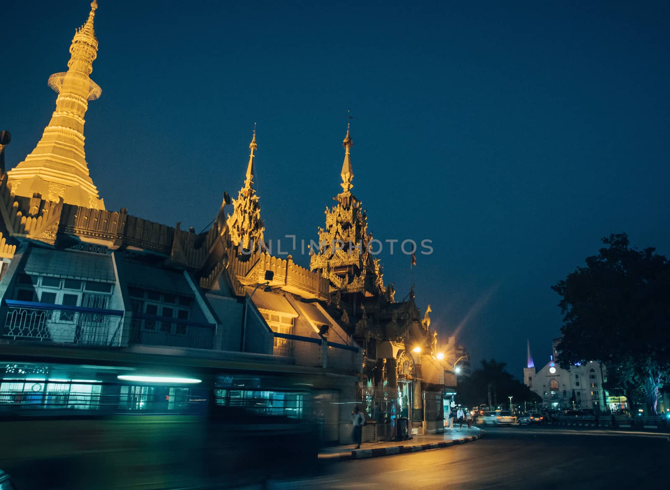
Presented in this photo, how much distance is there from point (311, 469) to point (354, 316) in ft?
79.8

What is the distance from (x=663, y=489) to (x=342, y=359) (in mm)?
17836

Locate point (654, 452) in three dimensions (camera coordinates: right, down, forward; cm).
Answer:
(1144, 743, 1795)

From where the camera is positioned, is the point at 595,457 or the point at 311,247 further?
the point at 311,247

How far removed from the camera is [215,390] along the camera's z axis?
8.45 metres

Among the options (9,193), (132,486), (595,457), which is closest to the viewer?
(132,486)

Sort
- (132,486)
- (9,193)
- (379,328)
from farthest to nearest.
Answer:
(379,328) → (9,193) → (132,486)

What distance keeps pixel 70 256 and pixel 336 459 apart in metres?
12.7

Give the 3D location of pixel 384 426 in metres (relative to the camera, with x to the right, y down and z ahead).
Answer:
(2.42, 8.85, 24.39)

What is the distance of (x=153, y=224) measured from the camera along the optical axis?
21.1 meters

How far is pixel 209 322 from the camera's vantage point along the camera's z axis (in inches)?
830

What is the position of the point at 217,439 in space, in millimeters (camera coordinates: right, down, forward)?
(-1971, 3263, 8375)

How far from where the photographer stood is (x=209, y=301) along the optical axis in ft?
73.6

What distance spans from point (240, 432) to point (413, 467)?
275 inches

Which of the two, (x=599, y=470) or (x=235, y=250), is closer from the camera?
(x=599, y=470)

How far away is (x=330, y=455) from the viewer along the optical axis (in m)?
16.7

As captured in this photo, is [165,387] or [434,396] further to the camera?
[434,396]

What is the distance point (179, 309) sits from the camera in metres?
22.0

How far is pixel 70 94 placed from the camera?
33.0m

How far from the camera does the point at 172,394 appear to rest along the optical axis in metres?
8.05

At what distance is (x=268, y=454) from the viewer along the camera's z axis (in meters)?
9.09

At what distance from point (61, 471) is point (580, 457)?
1470 centimetres

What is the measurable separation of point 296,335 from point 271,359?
1100cm
